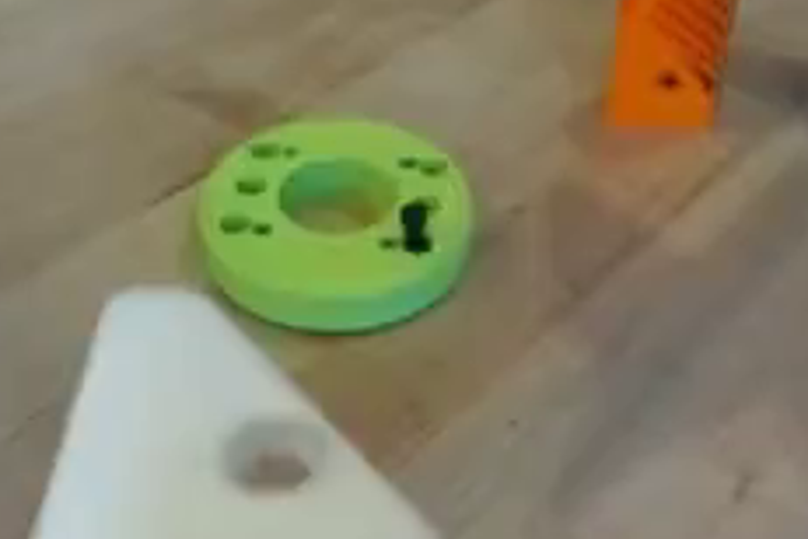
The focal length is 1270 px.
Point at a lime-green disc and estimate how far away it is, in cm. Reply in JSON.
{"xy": [334, 197], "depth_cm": 43.1}
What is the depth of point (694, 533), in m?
0.34
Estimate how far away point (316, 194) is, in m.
0.43
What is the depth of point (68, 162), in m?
0.45
